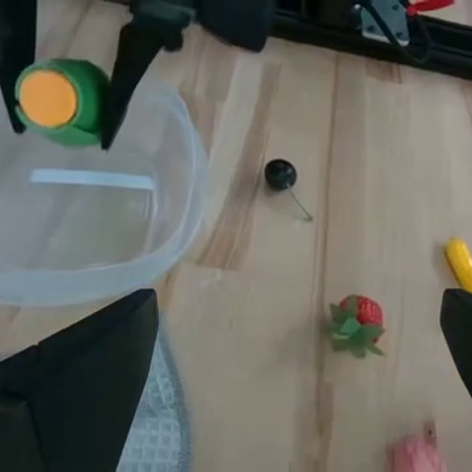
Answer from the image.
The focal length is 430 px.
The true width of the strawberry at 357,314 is 3.0 centimeters.
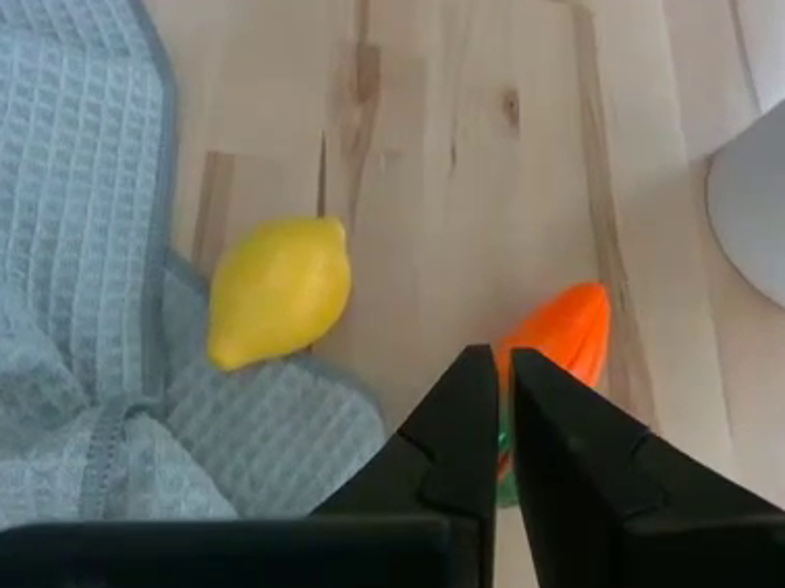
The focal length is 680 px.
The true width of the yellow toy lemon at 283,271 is 4.3 centimeters.
